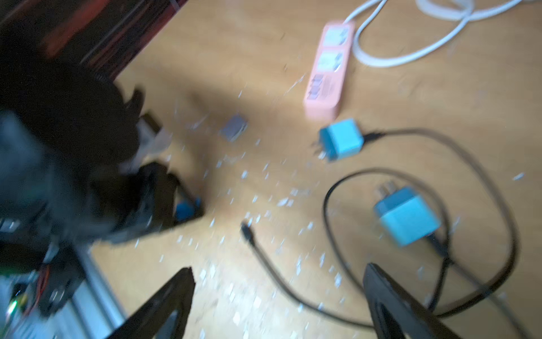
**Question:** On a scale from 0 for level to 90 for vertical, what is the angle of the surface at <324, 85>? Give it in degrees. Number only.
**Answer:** 2

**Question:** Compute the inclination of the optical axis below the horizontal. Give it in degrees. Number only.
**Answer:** 63

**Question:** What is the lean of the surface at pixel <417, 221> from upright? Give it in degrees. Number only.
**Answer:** 82

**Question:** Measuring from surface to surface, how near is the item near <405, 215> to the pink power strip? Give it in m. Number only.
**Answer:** 0.11

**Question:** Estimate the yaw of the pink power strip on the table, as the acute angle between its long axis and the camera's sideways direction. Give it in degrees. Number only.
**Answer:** 73

